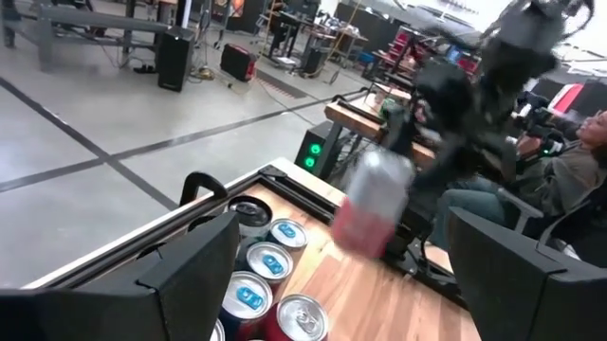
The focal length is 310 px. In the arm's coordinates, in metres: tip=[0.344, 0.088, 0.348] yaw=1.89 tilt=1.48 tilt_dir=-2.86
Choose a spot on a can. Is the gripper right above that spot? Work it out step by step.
Can: at (296, 322)
Where the gripper would land: below the image
Offset right in the image ≈ 0.050 m
Offset up in the image ≈ 0.113 m
Image right, in the arm's axes = (cos(yaw), sin(yaw)) = (cos(1.89), sin(1.89)) = (-0.314, 0.949)
Image up, in the arm's axes = (-sin(yaw), cos(yaw)) = (-0.949, -0.314)
Move = offset right × image right + offset up × image up = 0.050 × (-0.314, 0.949) + 0.113 × (-0.949, -0.314) = (-0.123, 0.012) m
Goal = tip + move = (0.344, 0.088) + (-0.123, 0.012) = (0.221, 0.100) m
Length of the move = √((-0.123)² + 0.012²) = 0.124 m
Lined up (within 0.02 m)? 0.124 ≥ 0.02, so no
